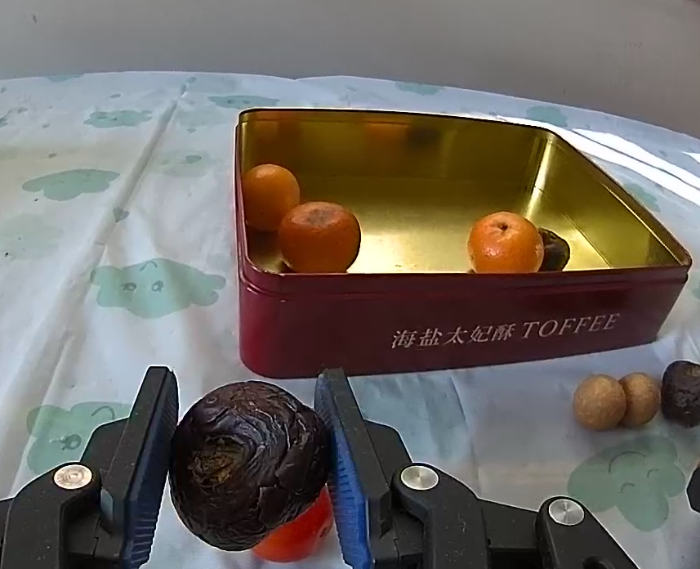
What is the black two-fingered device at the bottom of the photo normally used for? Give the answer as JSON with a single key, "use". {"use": "gripping and picking up objects"}
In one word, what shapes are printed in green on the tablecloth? Clouds
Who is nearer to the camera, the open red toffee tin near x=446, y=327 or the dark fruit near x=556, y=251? the open red toffee tin
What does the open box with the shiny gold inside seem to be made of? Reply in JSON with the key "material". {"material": "metal"}
